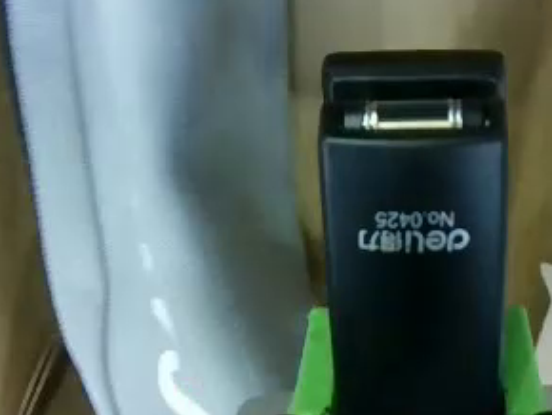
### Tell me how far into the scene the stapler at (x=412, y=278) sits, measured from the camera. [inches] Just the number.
3.9

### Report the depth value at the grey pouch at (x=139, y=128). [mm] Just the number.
167

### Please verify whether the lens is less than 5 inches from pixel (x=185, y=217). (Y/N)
N

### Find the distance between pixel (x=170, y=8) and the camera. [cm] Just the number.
16.1

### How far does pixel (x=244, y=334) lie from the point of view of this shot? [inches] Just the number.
7.8

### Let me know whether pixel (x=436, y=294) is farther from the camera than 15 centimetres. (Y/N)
N

